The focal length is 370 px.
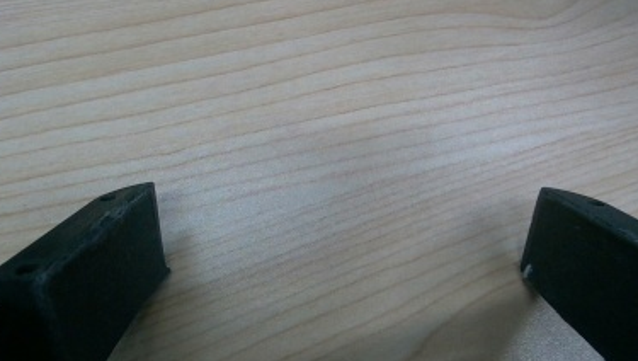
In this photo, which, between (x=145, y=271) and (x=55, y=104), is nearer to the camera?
(x=145, y=271)

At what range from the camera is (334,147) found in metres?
0.118

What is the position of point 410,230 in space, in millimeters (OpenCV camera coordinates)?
(26, 14, 107)

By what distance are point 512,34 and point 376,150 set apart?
0.073 m

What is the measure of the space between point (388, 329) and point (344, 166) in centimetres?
4.8

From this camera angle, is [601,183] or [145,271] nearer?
[145,271]

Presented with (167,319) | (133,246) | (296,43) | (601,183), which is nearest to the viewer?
(133,246)

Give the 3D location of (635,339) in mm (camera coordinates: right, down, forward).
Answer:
(54, 27, 63)

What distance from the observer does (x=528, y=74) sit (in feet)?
0.435

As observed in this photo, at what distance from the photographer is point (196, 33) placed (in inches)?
5.38

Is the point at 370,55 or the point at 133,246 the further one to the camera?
the point at 370,55

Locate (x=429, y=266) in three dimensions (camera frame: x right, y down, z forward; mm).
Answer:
(30, 24, 102)

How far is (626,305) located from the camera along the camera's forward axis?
6.4 cm

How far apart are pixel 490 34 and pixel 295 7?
7.4cm

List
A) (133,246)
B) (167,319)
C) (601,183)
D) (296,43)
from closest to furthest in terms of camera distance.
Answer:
(133,246)
(167,319)
(601,183)
(296,43)

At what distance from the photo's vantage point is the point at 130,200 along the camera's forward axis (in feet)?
0.242

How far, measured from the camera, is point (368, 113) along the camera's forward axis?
4.88 inches

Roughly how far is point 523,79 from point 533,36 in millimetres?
21

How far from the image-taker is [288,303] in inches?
3.80

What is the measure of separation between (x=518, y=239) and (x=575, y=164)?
0.113 feet

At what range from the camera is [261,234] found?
4.12 inches

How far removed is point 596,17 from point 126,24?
0.176m

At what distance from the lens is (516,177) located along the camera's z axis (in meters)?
0.115
